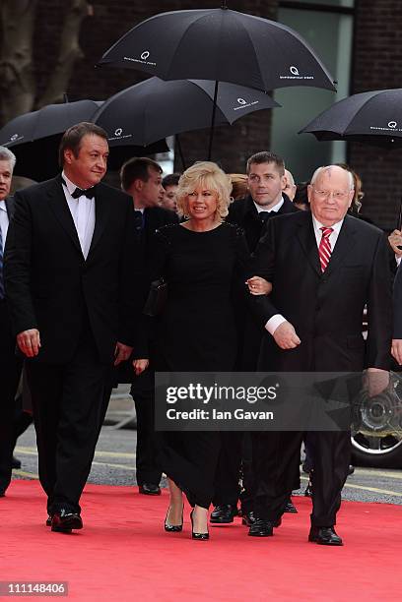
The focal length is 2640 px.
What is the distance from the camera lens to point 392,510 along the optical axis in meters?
16.5

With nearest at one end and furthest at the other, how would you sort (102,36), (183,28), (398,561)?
(398,561) → (183,28) → (102,36)

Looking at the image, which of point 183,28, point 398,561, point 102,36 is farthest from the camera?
point 102,36

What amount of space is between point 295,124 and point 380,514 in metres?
16.3

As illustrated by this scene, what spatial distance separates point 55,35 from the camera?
3128cm

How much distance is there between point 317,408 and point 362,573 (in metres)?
1.80

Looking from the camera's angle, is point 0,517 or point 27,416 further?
point 27,416

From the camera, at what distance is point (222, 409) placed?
13.7 meters

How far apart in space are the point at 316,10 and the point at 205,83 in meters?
14.0

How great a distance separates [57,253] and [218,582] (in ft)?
9.65

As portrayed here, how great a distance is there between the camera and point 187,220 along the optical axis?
46.3ft

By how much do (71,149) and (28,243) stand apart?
1.86ft

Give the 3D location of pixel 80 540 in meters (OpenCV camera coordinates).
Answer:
(-0.59, 1.17, 12.92)

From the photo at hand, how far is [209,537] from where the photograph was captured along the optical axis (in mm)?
13467

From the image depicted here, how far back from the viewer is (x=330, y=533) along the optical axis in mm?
13260

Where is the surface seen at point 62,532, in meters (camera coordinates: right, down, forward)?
(-0.70, 1.17, 13.28)

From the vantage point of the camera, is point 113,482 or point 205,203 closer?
point 205,203

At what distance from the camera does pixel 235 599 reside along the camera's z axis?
1043cm

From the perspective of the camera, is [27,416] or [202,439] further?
[27,416]

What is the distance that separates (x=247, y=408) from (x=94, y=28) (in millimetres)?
17728

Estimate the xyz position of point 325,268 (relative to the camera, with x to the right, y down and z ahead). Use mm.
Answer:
(630, -167, 13357)

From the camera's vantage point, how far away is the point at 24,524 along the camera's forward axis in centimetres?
1383

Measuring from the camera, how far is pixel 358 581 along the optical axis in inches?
448
